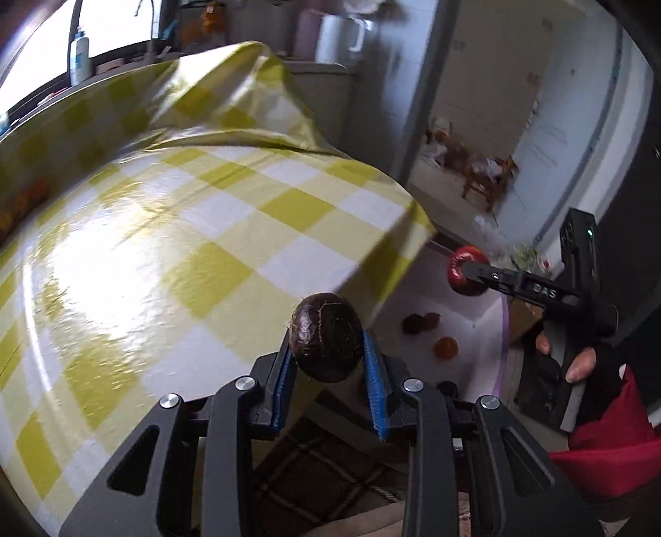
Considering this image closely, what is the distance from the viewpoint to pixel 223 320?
0.504 feet

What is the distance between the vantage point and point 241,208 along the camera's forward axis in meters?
0.23

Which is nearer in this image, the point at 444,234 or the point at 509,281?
the point at 509,281

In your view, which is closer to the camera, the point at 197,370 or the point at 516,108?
the point at 197,370

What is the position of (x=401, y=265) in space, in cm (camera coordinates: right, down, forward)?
(6.8, -0.8, 24.0)

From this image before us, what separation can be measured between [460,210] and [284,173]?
1842 millimetres

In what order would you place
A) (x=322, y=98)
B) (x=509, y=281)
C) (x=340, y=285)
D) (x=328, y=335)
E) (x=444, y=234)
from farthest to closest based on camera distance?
(x=444, y=234) → (x=322, y=98) → (x=509, y=281) → (x=340, y=285) → (x=328, y=335)

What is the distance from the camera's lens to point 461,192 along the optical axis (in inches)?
78.88

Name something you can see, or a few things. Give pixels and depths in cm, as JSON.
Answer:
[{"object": "tabletop", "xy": [173, 247], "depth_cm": 18.6}]

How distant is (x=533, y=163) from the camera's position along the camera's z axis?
132.8 cm

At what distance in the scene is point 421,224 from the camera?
0.28 m

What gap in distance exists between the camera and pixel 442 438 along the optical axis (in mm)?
50

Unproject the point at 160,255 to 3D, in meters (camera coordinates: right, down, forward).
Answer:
(-0.144, -0.016, 0.179)

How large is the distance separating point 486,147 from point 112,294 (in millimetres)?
3071

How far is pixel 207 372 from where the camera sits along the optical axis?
0.13 meters

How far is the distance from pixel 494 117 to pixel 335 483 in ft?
9.92

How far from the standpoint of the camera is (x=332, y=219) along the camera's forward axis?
0.24 metres

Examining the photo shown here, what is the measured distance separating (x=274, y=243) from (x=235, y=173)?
138mm
